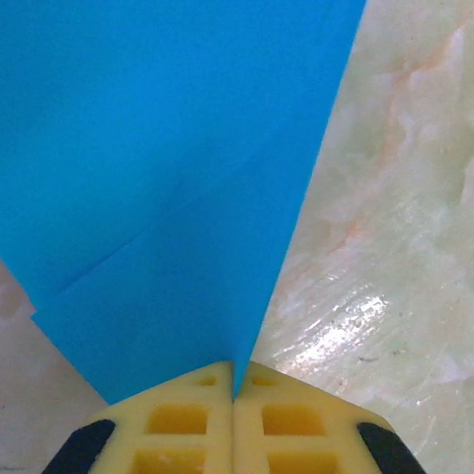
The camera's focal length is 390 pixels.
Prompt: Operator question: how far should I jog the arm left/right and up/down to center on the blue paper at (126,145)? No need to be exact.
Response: left by 24 millimetres, up by 48 millimetres

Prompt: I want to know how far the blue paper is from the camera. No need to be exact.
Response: 85 millimetres

